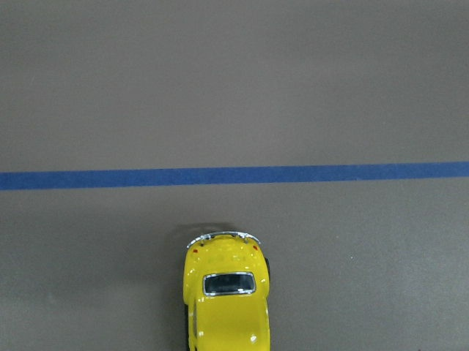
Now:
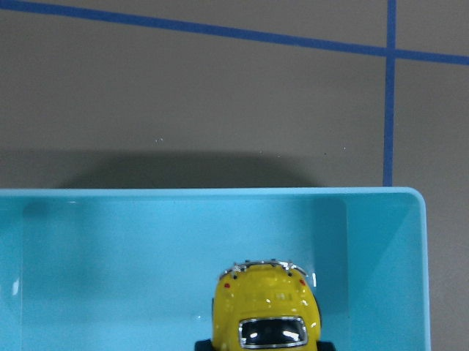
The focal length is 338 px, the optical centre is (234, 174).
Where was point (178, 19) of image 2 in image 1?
[163, 167]
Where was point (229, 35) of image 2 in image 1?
[247, 181]
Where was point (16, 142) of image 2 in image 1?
out of view
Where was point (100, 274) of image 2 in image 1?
out of view
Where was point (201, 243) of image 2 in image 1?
out of view
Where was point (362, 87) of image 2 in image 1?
[466, 232]
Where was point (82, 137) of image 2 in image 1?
out of view
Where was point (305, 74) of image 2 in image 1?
[375, 226]
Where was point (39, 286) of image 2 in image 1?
out of view
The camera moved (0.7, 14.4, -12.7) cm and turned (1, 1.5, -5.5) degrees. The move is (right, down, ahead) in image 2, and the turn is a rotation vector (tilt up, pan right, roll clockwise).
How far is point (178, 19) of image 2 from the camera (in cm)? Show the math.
In image 1: (163, 167)
Lens distortion: small
Without the rotation = (163, 167) rotated by (-1, -1.5, 5.5) degrees = (154, 166)
Parallax in y = 166 − 19 = 147 px
Pixels from centre = 166 − 174 = -8 px
Depth = (focal length × move down − pixels from centre × move ahead) / parallax = (338 × 14.4 − (-8) × (-12.7)) / 147 = (4867.2 − 101.6) / 147 = 4765.6 / 147 = 32.4 cm
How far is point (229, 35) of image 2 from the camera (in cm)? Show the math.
In image 1: (247, 181)
Lens distortion: small
Without the rotation = (247, 181) rotated by (-1, -1.5, 5.5) degrees = (237, 188)
Parallax in y = 188 − 35 = 153 px
Pixels from centre = 188 − 174 = 14 px
Depth = (focal length × move down − pixels from centre × move ahead) / parallax = (338 × 14.4 − 14 × (-12.7)) / 153 = (4867.2 − (-177.8)) / 153 = 5045 / 153 = 33.0 cm
